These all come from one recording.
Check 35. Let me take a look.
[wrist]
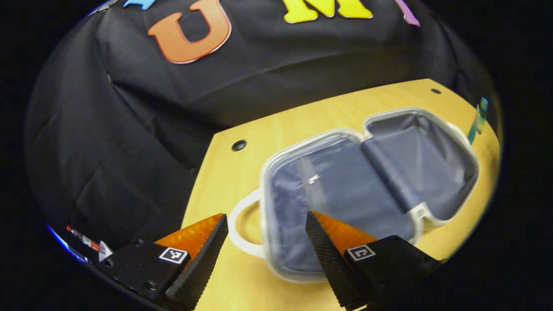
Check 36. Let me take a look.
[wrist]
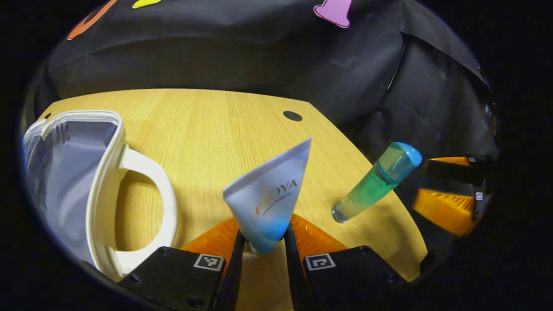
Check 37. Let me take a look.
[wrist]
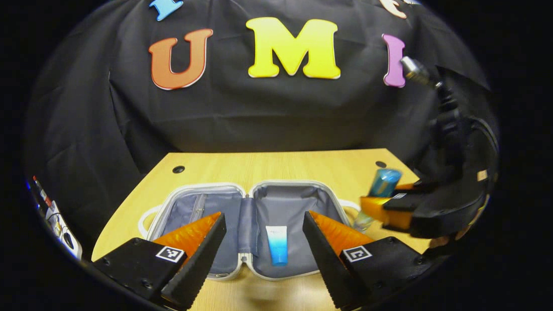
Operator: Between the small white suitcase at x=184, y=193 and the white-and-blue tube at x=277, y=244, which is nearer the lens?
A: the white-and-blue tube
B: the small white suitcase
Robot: A
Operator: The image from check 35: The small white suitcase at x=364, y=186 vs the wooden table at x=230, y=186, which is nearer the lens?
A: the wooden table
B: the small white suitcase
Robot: B
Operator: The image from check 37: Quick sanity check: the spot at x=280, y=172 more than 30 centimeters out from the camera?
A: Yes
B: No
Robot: A
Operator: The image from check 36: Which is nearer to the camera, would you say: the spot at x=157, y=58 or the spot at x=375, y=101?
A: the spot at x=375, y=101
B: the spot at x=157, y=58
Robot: B
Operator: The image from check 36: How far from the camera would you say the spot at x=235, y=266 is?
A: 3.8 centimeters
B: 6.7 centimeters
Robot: B
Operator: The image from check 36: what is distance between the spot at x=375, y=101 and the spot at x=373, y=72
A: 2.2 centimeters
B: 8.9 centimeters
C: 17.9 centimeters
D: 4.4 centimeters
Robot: C
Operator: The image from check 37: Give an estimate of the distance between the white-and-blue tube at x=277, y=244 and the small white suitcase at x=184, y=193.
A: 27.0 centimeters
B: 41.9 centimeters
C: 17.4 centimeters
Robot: A
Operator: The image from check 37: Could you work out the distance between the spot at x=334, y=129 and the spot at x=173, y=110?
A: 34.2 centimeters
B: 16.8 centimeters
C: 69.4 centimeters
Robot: C
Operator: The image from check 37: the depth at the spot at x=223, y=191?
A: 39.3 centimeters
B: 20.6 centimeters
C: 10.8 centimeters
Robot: A
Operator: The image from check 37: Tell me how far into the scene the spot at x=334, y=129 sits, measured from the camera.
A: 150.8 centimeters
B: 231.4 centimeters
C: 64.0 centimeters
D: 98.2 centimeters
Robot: C
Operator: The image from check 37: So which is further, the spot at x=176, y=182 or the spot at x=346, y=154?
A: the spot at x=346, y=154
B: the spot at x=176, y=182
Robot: A
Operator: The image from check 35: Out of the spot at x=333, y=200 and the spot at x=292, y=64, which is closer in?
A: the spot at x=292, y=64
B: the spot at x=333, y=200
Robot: B
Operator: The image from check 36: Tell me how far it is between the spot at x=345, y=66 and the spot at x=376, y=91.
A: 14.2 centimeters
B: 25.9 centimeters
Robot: B
